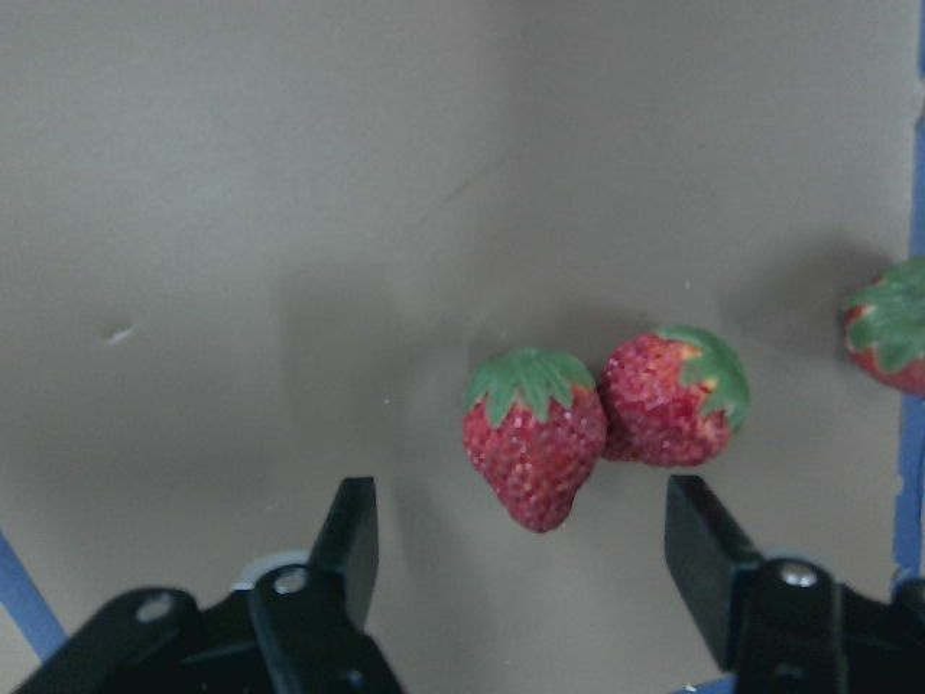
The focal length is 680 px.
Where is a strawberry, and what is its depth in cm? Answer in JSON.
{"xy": [535, 425], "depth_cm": 13.7}
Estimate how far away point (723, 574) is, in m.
0.12
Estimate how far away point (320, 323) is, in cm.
15.1
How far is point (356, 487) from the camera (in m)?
0.15
